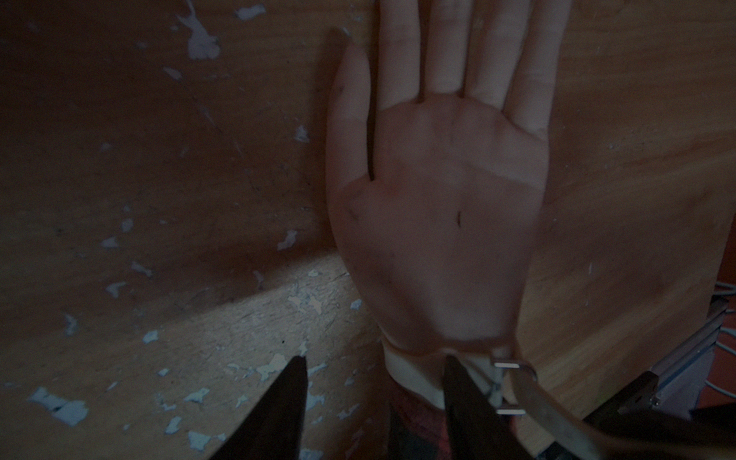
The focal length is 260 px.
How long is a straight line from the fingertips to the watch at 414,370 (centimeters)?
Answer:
The gap is 2.2 centimetres.
